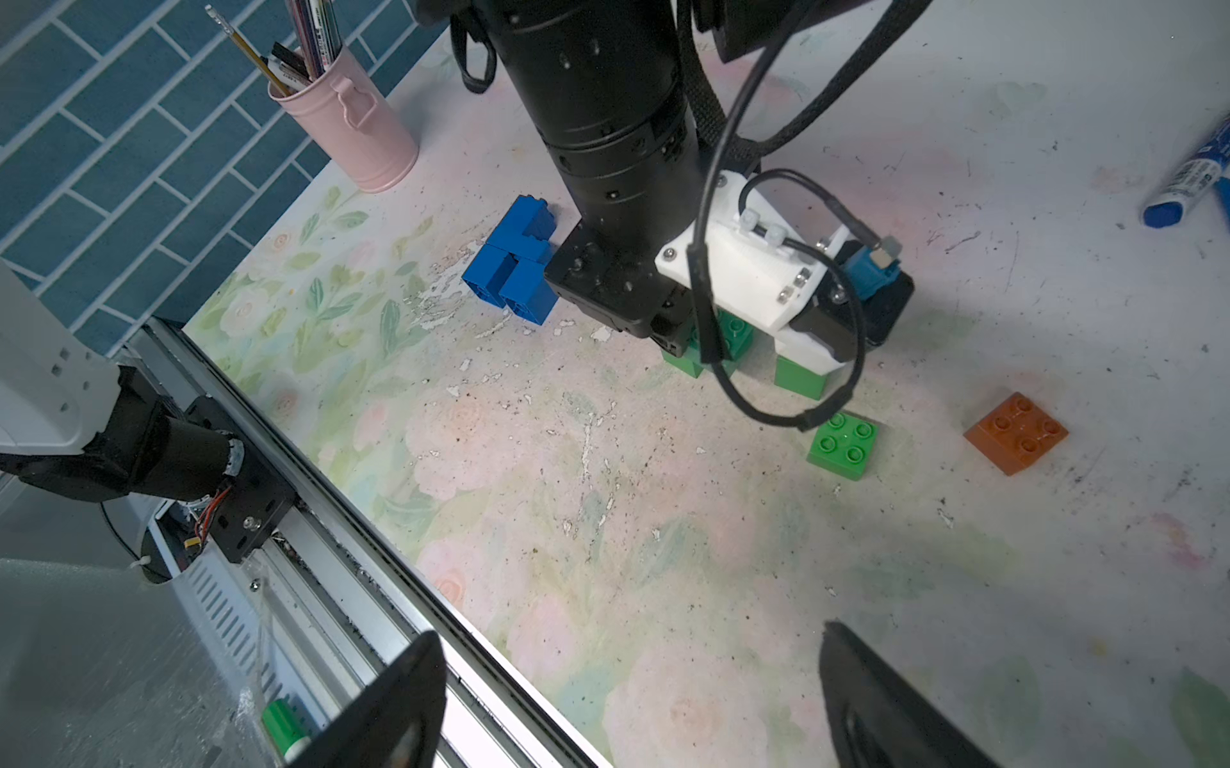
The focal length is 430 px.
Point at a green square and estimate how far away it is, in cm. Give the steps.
Pixel: (843, 443)
Edge pixels: (832, 471), (853, 417)
Size in pixels = sqrt((853 - 832)**2 + (471 - 417)**2) = 58 px
True size ~ 3.4 cm
Depth = focal length * true size / size in pixels = 430 * 3.4 / 58 = 25.2 cm
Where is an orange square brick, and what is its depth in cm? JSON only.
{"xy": [1018, 433], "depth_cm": 24.3}
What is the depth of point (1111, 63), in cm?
32.6
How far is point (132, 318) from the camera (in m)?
0.549
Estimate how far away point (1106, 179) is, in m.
0.297
